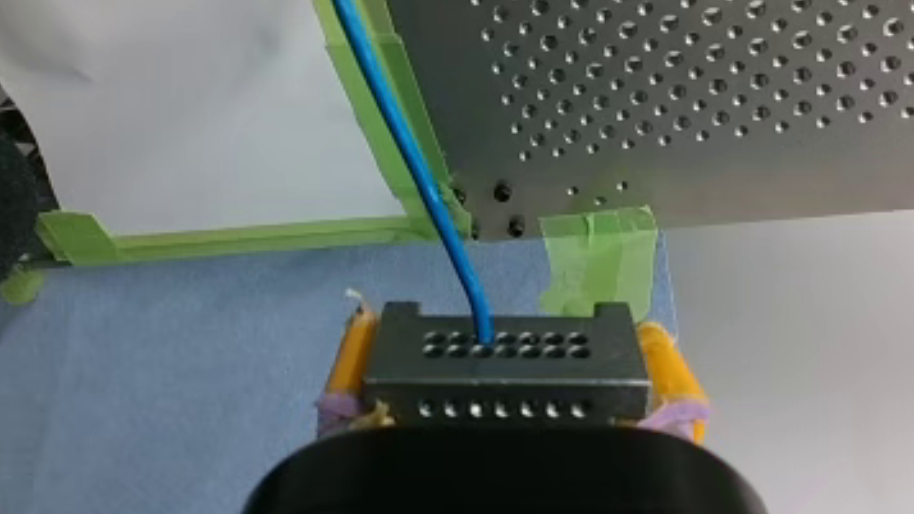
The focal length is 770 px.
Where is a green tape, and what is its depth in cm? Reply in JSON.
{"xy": [600, 244], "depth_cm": 48.9}
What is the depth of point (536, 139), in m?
0.44
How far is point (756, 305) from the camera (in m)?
0.68
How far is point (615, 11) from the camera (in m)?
0.38
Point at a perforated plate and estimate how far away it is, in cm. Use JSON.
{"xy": [718, 62], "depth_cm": 39.0}
